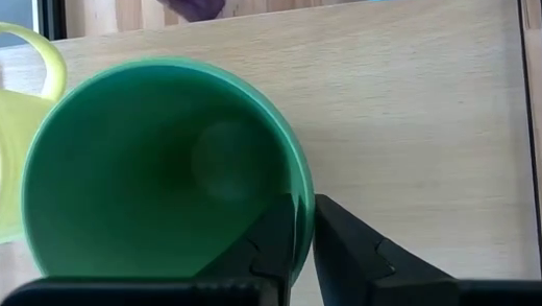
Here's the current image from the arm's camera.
Query: depth of the surface at (301, 16)
Report lengths in m.
Result: 0.215 m
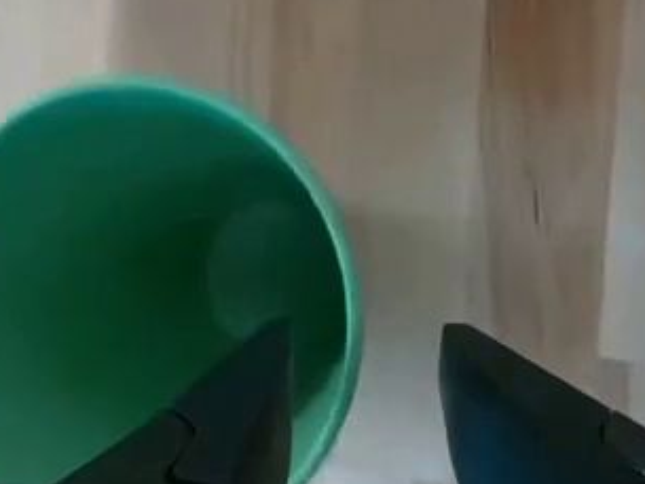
Query: depth of the surface at (358, 206)
Report lengths in m.
Result: 0.237 m
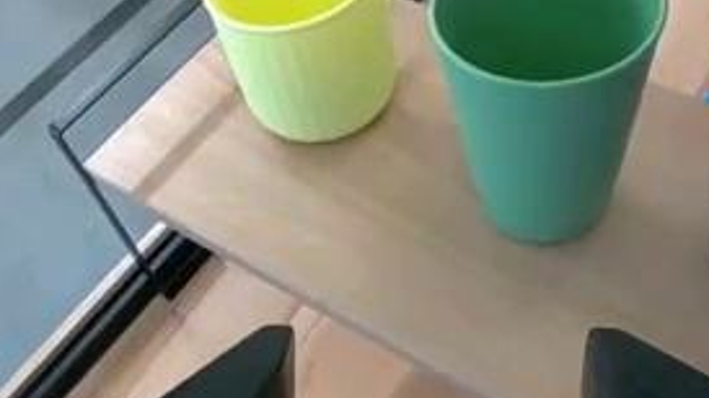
Query: depth of the surface at (159, 122)
Report lengths in m.
Result: 0.484 m
